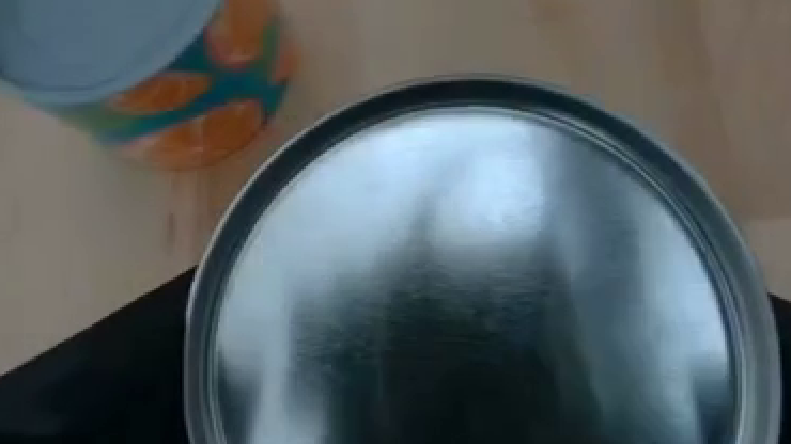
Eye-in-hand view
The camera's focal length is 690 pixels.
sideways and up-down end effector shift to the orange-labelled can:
left 73 mm, up 40 mm
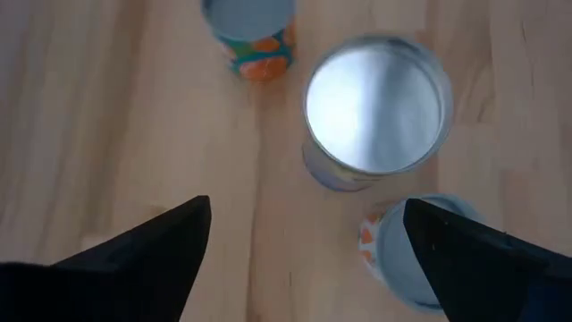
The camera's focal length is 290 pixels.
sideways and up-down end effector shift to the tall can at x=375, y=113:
right 29 mm, up 32 mm
